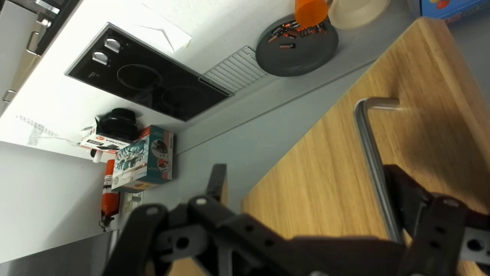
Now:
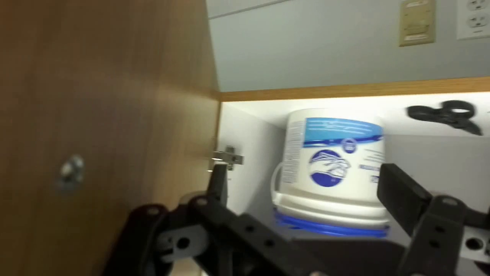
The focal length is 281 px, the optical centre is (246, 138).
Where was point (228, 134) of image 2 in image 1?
hidden
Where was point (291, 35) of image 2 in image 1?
[302, 128]
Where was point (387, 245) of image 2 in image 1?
on the gripper
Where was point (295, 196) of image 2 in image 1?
out of view
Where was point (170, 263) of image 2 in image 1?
on the gripper
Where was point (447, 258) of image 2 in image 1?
on the gripper
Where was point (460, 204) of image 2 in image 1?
on the gripper
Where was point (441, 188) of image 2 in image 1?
out of view
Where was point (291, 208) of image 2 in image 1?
out of view
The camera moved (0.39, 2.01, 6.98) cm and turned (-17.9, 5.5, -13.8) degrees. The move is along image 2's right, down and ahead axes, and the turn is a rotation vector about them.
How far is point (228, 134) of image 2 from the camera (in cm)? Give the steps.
Match in image 1: hidden, so can't triangulate
Depth by eye ≈ 51.1 cm
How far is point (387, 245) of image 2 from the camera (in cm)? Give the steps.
Match in image 1: it moves with the camera, so can't triangulate
Depth by eye ≈ 9.3 cm
